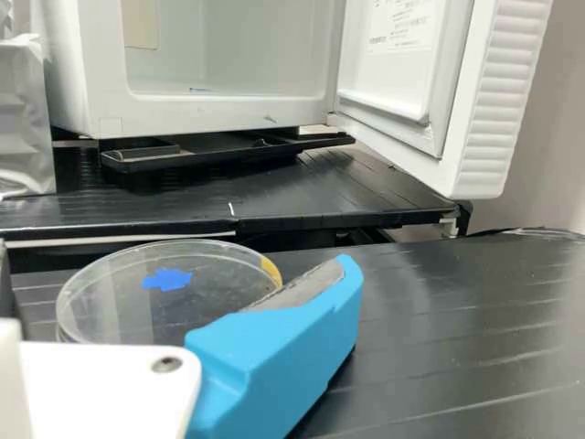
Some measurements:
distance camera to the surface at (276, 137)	0.501 m
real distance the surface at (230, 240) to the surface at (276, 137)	0.237 m
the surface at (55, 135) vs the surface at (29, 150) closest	the surface at (29, 150)
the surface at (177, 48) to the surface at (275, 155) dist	0.330 m
